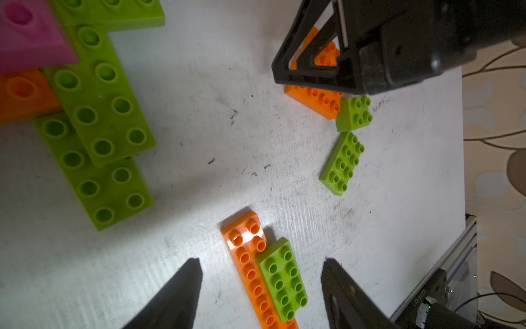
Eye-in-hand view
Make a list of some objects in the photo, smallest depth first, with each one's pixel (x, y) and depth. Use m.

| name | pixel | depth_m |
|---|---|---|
| green toy brick | [96, 94] | 0.094 |
| green toy brick | [116, 15] | 0.096 |
| green toy brick | [111, 194] | 0.106 |
| orange toy brick | [245, 238] | 0.150 |
| green toy brick | [277, 264] | 0.150 |
| orange toy brick | [326, 103] | 0.180 |
| green toy brick | [336, 175] | 0.190 |
| green toy brick | [354, 114] | 0.192 |

